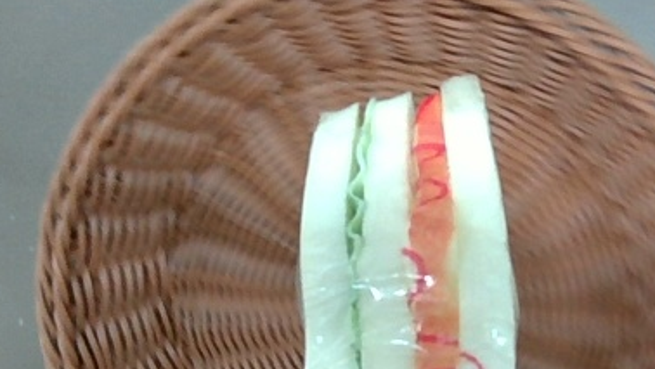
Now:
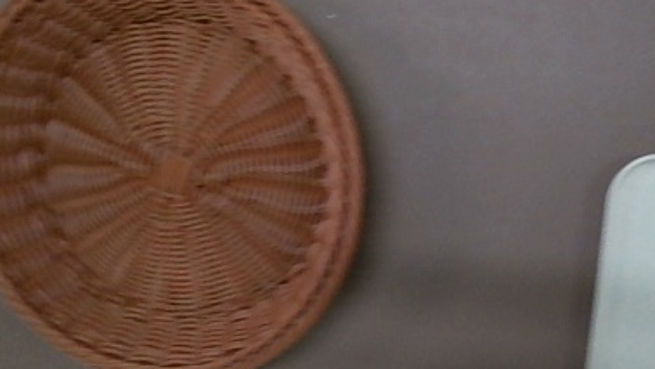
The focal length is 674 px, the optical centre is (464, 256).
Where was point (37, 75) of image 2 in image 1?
[219, 102]
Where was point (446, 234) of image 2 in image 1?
out of view
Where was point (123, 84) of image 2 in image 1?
hidden
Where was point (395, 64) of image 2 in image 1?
out of view
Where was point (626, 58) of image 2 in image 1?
out of view
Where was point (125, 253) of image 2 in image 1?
out of view
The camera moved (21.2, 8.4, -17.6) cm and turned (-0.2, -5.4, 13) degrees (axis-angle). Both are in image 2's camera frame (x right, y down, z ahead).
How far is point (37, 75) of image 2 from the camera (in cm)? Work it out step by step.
Same point in image 1: (219, 102)
Lens distortion: small
With the camera's turn undone = (219, 102) rotated by (0.2, 5.4, -13) degrees = (261, 155)
Parallax in x = 261 - 37 = 224 px
Pixels from centre = 261 - 464 = -203 px
Depth = (focal length * move right - pixels from centre * move ahead) / parallax = (674 * 21.2 - (-203) * (-17.6)) / 224 = (14288.8 - 3572.8) / 224 = 10716 / 224 = 47.8 cm
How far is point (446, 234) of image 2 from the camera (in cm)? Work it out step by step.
Same point in image 1: out of view, so can't triangulate
Depth by eye ~ 49.4 cm
